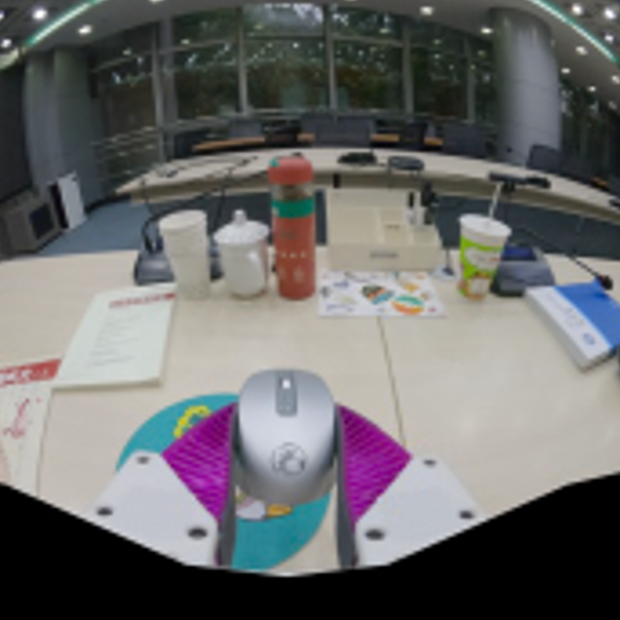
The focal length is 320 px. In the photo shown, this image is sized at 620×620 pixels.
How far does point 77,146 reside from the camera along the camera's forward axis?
10.803ft

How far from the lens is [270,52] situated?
3596 millimetres

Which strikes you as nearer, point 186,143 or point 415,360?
point 415,360

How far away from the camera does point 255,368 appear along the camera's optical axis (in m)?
0.400

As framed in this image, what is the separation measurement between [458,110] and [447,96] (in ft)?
1.077

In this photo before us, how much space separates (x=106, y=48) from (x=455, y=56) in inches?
232.20

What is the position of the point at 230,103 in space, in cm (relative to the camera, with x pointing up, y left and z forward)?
(316.6, 118.2, 401.3)

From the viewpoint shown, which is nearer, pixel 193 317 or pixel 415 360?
pixel 415 360

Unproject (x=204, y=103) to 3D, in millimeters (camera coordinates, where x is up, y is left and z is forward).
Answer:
(3193, 1587, 3957)

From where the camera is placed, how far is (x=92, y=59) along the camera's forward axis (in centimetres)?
291.9

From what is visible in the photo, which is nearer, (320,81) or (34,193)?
(34,193)

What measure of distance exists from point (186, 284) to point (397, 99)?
5.227 meters

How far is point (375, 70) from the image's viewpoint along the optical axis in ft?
12.716

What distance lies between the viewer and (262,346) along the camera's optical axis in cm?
43.4

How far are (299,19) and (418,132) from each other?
3.116 m

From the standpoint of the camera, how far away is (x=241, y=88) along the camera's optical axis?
387.9 centimetres

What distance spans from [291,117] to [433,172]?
145.81 inches

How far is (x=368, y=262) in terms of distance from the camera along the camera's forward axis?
1.945ft

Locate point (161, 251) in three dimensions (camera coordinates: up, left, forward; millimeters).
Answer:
(121, 316, 617)

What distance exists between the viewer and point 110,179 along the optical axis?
13.788 feet

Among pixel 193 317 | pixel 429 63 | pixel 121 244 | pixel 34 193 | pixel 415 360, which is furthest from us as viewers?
pixel 429 63

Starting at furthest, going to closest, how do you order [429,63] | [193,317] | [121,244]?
[429,63], [121,244], [193,317]

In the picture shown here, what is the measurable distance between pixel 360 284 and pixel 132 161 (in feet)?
17.007
